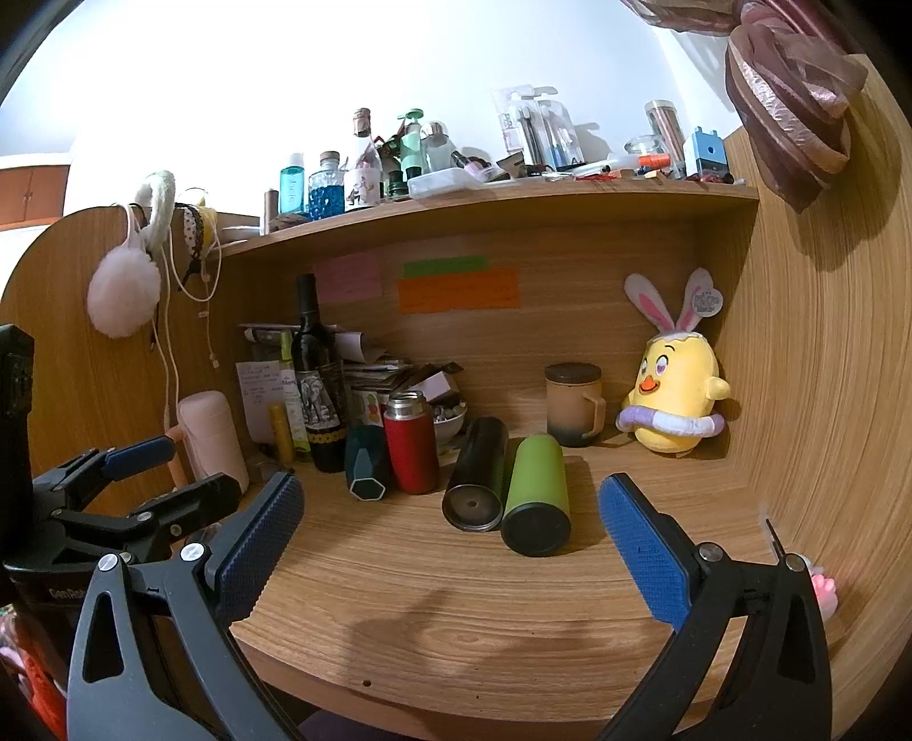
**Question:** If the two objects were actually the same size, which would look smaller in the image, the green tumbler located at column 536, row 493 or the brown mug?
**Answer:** The brown mug

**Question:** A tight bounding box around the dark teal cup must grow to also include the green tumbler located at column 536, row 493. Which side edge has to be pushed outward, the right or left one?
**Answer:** Right

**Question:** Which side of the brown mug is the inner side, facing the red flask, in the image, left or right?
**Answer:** Left

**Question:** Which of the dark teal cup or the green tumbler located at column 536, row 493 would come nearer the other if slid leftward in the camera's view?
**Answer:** The green tumbler

